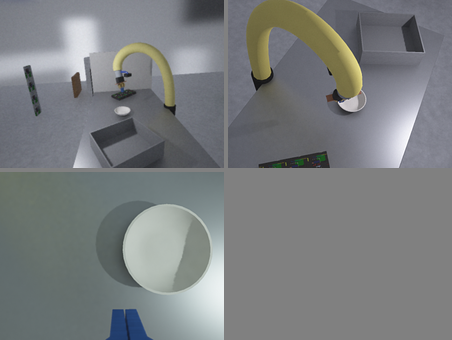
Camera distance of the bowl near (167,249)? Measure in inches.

Approximately 10.6 in.

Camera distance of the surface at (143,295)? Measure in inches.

Approximately 10.6 in.

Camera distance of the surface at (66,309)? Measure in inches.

Approximately 10.3 in.

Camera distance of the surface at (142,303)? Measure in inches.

Approximately 10.6 in.

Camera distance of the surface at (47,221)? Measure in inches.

Approximately 10.4 in.

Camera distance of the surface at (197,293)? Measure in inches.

Approximately 10.8 in.

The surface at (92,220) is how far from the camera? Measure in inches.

Approximately 10.5 in.

